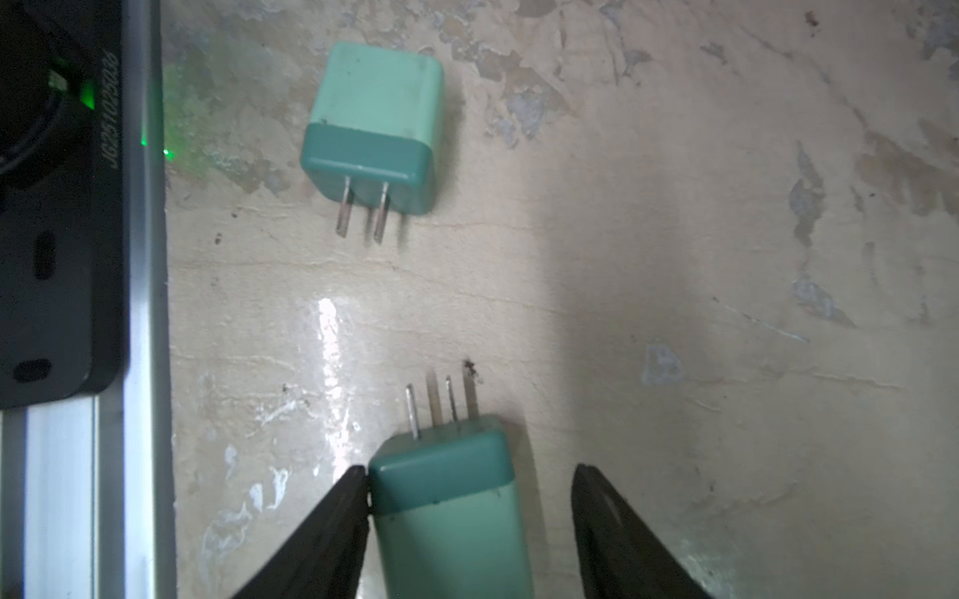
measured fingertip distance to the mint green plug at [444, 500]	0.9 centimeters.
